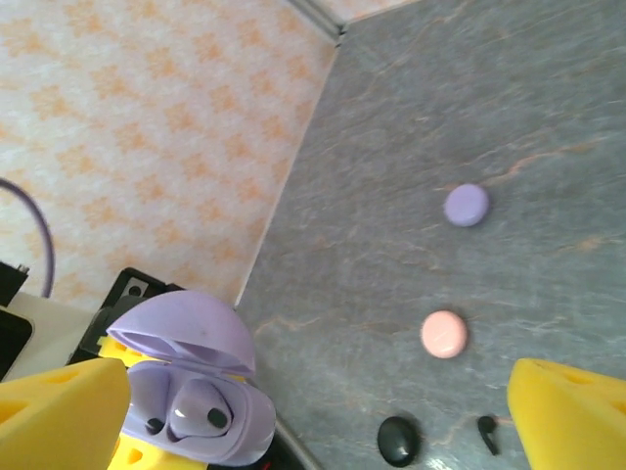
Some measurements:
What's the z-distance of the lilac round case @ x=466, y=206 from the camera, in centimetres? 42.8 centimetres
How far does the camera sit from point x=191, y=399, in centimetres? 9.7 centimetres
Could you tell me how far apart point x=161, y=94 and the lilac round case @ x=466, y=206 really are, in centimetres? 56.6 centimetres
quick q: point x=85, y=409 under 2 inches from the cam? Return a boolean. false
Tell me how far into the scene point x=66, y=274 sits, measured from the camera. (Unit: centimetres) 66.2 centimetres
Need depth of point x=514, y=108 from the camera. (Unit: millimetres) 441 millimetres
